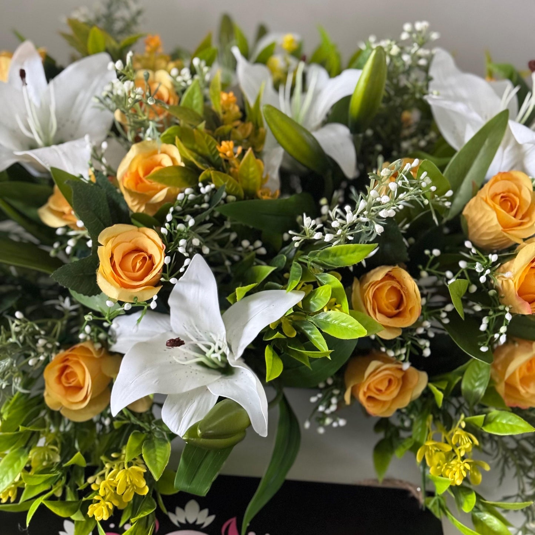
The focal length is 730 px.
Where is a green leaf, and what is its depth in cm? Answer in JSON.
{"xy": [474, 161], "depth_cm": 55.8}
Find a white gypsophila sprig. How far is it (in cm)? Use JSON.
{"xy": [374, 206], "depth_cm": 47.7}
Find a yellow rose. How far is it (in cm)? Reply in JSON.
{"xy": [382, 384], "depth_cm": 53.4}
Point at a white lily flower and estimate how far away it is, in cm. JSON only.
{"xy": [196, 351], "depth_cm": 53.8}
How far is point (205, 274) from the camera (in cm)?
49.8
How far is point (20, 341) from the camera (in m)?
0.53
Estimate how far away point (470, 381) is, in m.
0.53
